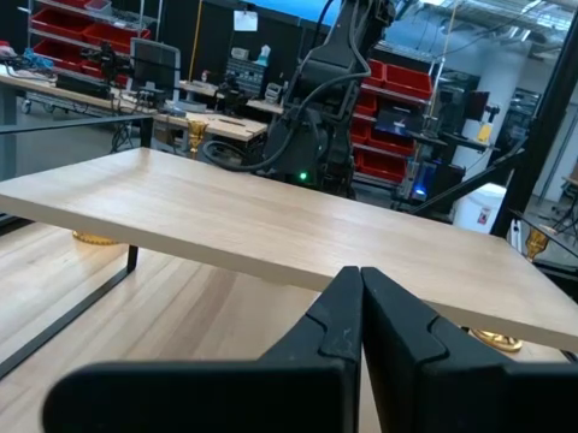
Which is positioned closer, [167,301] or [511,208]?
[167,301]

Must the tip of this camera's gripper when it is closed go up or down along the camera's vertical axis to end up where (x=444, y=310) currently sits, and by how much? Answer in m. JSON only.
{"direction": "down", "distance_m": 0.037}

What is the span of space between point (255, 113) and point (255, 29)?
2.663 feet

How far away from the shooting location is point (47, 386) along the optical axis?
11.70 inches

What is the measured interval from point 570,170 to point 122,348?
4249 mm

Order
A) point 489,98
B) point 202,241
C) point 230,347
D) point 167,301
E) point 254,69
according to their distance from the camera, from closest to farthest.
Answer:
point 202,241
point 230,347
point 167,301
point 489,98
point 254,69

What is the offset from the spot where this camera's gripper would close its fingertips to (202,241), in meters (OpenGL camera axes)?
(-0.071, 0.005, -0.130)

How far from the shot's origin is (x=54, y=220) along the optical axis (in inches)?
9.46

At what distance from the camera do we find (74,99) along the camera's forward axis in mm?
2110

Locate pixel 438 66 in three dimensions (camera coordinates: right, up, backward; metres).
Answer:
(1.463, 1.461, -3.673)

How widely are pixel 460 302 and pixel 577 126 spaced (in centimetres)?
434.3

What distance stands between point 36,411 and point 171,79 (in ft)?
6.949

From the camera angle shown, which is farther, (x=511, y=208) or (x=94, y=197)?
(x=511, y=208)

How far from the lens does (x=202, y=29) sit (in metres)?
3.923

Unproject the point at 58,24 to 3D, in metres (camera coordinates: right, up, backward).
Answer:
(-2.377, 1.994, -4.272)

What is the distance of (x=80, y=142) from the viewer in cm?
390.5

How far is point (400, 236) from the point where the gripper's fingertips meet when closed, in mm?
237

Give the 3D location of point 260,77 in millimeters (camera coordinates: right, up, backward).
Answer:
(-279, 1425, -4047)

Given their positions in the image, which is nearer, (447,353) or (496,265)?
(447,353)

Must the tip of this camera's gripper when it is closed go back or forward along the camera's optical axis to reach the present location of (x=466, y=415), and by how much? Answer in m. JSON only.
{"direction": "back", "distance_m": 0.066}

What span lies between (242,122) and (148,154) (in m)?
2.228

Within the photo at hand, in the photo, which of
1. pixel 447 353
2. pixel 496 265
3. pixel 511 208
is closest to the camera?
pixel 447 353

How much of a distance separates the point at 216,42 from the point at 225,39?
0.342 feet

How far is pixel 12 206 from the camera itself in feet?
0.791

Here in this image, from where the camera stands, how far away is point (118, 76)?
2.442m

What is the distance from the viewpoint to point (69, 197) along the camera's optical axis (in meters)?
0.258

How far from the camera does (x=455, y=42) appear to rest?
3.635 meters
